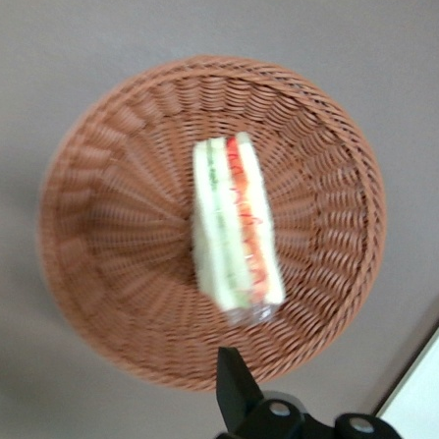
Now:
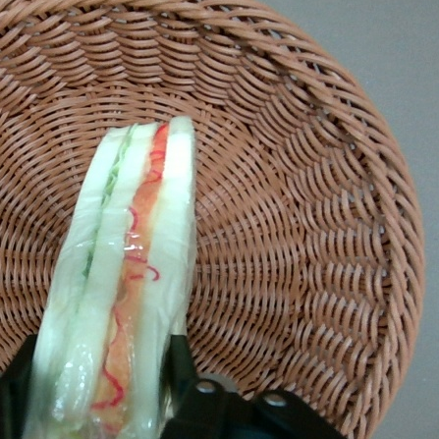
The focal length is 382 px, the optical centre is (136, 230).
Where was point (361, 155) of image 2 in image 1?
[347, 149]
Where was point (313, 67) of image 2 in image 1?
[318, 102]
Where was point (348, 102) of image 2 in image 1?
[338, 121]
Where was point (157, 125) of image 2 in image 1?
[225, 137]
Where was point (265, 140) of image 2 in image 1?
[289, 140]
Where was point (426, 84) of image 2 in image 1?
[386, 96]
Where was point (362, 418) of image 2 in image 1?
[355, 299]
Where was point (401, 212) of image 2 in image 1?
[371, 179]
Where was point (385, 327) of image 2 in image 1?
[365, 245]
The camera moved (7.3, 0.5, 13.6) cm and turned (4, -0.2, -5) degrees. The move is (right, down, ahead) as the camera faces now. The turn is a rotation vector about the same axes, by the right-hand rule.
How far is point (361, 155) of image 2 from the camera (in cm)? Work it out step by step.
Match in image 1: (347, 149)
Lens distortion: small
Without the rotation = (347, 149) rotated by (-4, 0.2, 5) degrees = (352, 195)
Shift in y = 195 - 155 = 40 px
Pixels from centre = 195 - 230 = -35 px
Depth = (focal length · move down - pixels from centre · move ahead) / shift = (382 · 0.5 - (-35) · 13.6) / 40 = (191 - (-476)) / 40 = 667 / 40 = 16.7 cm
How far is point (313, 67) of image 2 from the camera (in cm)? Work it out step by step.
Match in image 1: (318, 102)
Lens distortion: small
Without the rotation = (318, 102) rotated by (-4, 0.2, 5) degrees = (325, 147)
Shift in y = 147 - 67 = 80 px
Pixels from centre = 147 - 230 = -83 px
Depth = (focal length · move down - pixels from centre · move ahead) / shift = (382 · 0.5 - (-83) · 13.6) / 80 = (191 - (-1128.8)) / 80 = 1319.8 / 80 = 16.5 cm
